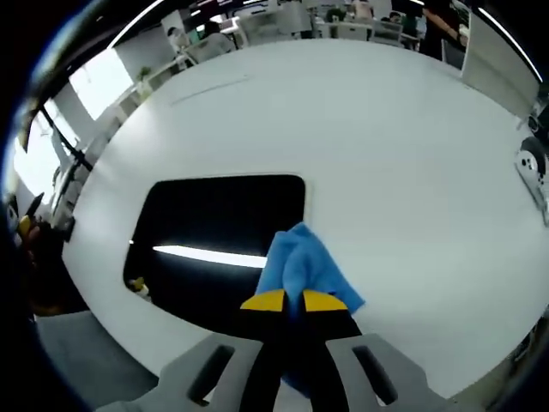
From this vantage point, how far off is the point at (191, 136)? 10.6 inches
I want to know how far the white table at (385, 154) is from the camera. 7.1 inches
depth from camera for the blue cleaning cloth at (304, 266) 4.6 inches
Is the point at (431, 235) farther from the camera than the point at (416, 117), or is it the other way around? The point at (416, 117)
